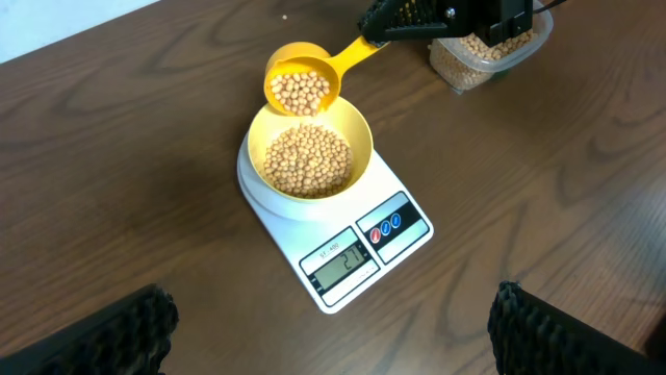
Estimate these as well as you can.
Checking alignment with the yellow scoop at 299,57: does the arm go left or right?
It's left for the yellow scoop at 299,57.

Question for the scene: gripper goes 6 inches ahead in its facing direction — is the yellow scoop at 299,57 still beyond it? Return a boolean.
true

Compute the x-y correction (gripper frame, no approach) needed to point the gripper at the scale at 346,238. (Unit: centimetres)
In the gripper frame, pointing the fingers straight at the scale at 346,238 calls for a shift of 1.1 centimetres right and 13.2 centimetres down.

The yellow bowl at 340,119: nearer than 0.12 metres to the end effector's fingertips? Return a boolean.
false

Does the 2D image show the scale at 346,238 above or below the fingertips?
The scale at 346,238 appears above the fingertips in the 2D image.

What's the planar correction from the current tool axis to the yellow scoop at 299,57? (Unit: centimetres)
Aligning the claw with the yellow scoop at 299,57 in the end effector's frame takes 2.9 centimetres left and 4.6 centimetres up.

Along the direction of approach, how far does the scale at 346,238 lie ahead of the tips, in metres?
The scale at 346,238 is 0.225 metres ahead.

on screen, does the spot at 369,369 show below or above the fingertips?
In the photo, the spot at 369,369 is below the fingertips.

